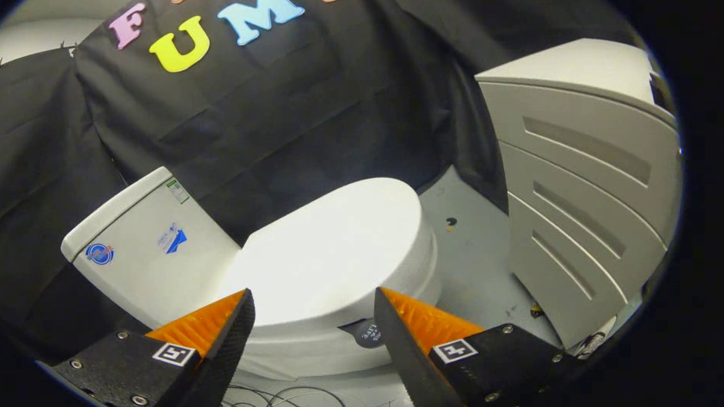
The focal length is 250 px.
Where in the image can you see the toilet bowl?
(311, 356)

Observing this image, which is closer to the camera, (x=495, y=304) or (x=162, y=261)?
(x=162, y=261)

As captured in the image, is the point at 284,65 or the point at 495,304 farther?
the point at 284,65

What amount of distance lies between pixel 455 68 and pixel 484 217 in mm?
689

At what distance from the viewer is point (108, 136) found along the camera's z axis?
2.427 feet

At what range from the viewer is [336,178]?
1.102 meters

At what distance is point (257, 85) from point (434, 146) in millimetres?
863

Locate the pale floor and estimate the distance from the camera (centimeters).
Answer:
(480,263), 69.6 centimeters

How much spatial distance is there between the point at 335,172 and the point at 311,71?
52.2cm

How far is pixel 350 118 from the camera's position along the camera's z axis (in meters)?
1.010

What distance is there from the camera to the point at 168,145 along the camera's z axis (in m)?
0.901

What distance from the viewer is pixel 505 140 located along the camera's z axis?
0.345 m

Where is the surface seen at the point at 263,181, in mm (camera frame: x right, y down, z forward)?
(-434, -111, 1052)

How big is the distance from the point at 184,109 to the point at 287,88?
1.660 ft

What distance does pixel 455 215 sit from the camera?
0.927m

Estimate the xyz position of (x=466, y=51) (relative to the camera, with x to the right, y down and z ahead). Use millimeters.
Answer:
(440, -645, 743)

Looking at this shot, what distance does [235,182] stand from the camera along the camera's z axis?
40.64 inches

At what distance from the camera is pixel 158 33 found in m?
0.664

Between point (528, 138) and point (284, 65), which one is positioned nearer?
point (528, 138)
